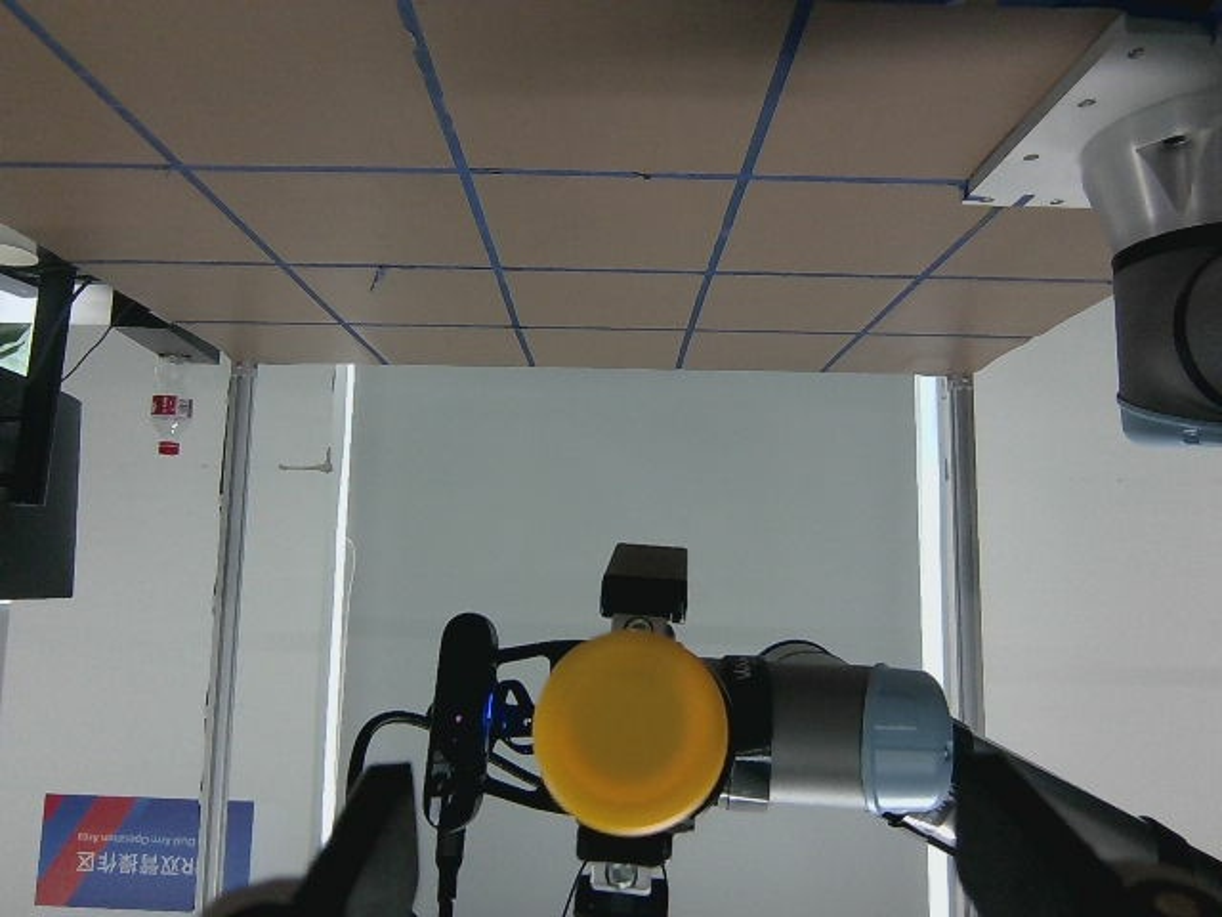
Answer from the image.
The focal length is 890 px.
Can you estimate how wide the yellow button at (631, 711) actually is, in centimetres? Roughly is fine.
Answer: Roughly 6 cm.
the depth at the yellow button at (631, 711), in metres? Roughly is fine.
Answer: 0.28 m, roughly.
